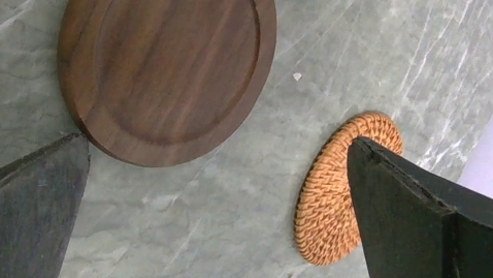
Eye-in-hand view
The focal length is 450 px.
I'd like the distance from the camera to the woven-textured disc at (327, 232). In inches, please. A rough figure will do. 10 inches
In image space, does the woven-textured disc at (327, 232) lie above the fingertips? No
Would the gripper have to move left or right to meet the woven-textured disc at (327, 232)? Right
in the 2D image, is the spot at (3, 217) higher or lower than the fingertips Lower
